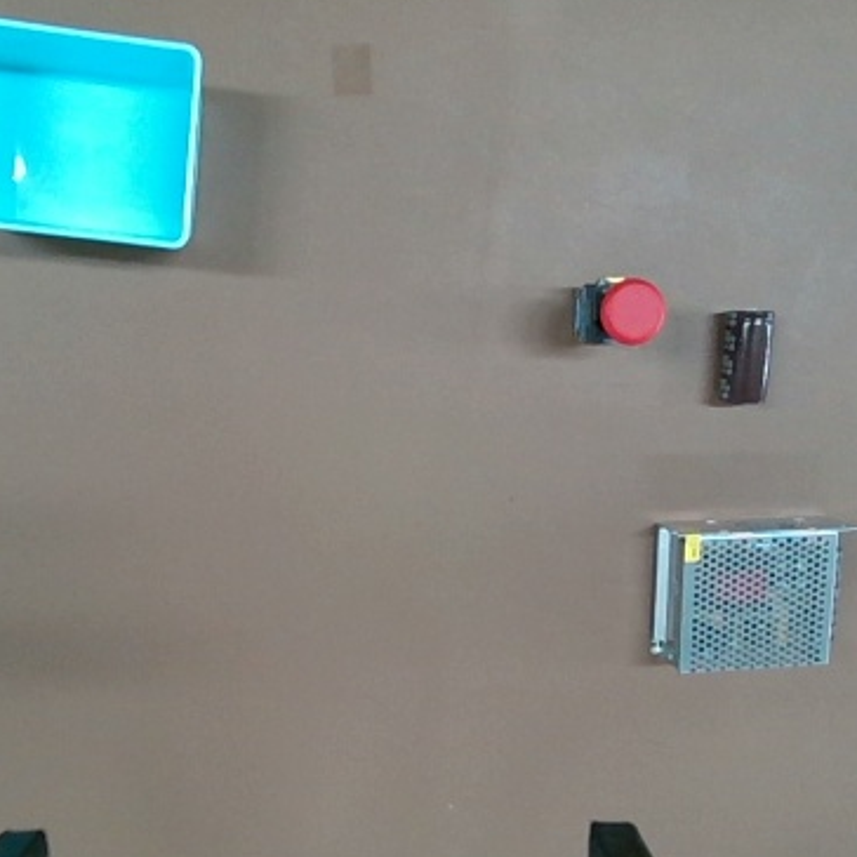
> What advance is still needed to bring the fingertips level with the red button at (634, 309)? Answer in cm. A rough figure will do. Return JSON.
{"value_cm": 38}
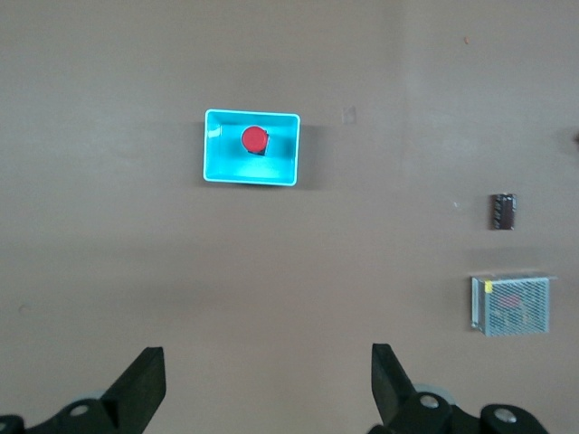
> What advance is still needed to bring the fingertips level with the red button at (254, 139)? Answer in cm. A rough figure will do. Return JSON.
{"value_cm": 37}
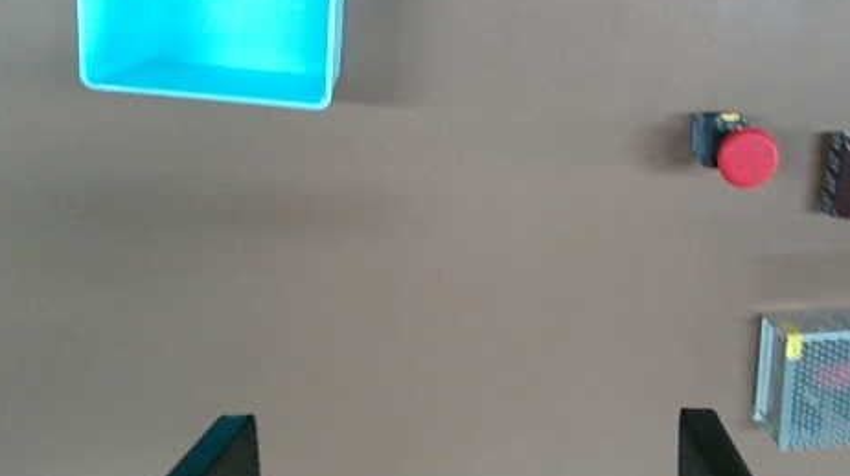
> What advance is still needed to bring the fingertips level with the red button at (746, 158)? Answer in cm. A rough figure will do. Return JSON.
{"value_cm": 28}
